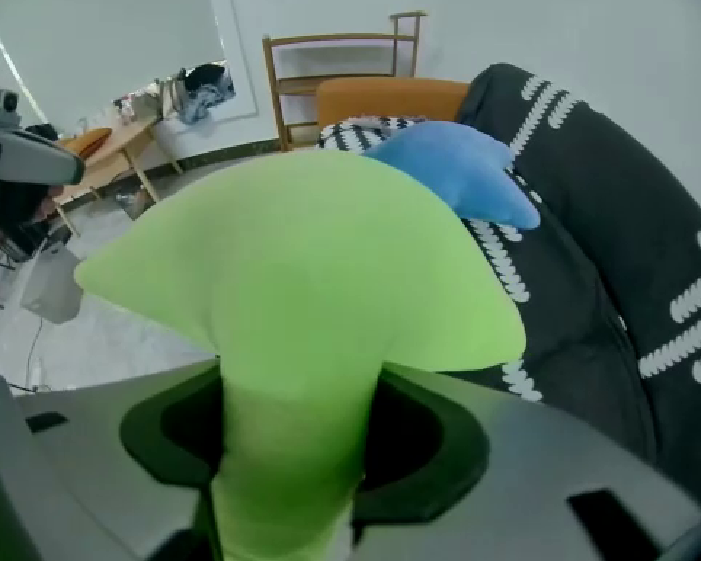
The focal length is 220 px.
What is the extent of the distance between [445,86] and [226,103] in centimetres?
115.2

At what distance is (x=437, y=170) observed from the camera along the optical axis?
324 mm

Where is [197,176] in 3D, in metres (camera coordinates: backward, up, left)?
(-1.104, 0.673, 0.990)

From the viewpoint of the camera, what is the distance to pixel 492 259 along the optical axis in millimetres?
388

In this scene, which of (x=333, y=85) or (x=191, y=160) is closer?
(x=333, y=85)

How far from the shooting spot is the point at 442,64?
0.763 m

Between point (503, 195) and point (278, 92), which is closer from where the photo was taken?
point (503, 195)

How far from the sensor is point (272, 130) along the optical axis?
1117 millimetres

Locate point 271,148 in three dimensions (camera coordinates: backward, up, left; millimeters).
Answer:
(-1217, 870, 501)

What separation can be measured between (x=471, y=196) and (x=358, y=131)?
455 millimetres

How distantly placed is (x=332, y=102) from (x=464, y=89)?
49.0 cm

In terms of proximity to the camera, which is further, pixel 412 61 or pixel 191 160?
pixel 191 160

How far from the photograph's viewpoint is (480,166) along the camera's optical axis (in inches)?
12.25

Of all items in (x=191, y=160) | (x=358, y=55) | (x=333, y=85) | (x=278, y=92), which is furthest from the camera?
(x=191, y=160)

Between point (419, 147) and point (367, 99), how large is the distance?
1.322 ft

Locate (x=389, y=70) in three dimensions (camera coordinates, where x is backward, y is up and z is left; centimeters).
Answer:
(-94.5, 118.7, -28.5)

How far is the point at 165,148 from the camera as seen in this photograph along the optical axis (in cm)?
94.6

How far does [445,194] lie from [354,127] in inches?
17.56

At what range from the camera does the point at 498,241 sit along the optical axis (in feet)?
1.338

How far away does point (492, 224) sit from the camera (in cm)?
43.1

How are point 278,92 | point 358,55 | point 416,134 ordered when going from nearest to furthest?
1. point 416,134
2. point 278,92
3. point 358,55

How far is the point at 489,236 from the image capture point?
413 millimetres

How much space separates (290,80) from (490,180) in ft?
3.808
